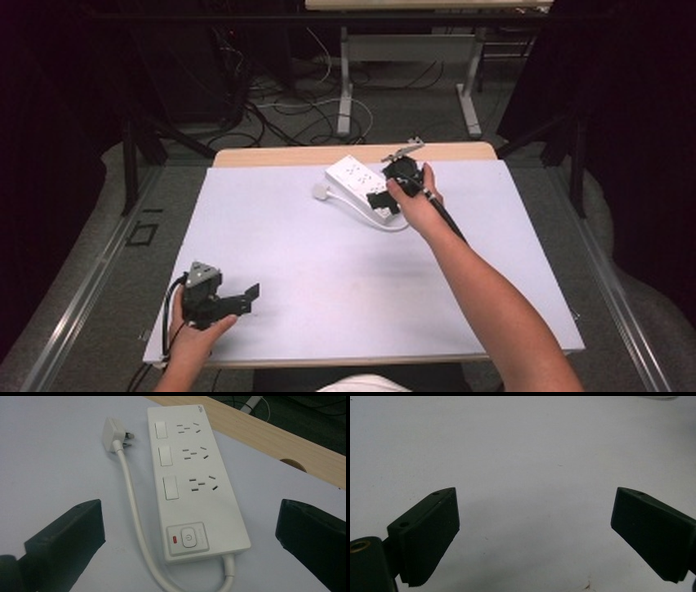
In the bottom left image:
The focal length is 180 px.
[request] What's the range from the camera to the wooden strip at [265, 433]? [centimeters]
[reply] approx. 30.6 cm
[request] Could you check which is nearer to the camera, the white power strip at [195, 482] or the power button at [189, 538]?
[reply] the power button
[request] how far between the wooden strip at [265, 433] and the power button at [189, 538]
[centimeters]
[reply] approx. 24.9 cm
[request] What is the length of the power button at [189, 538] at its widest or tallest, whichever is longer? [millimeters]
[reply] approx. 18 mm
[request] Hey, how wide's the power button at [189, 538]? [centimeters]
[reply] approx. 1.2 cm
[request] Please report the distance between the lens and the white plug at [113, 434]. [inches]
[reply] approx. 8.5 in
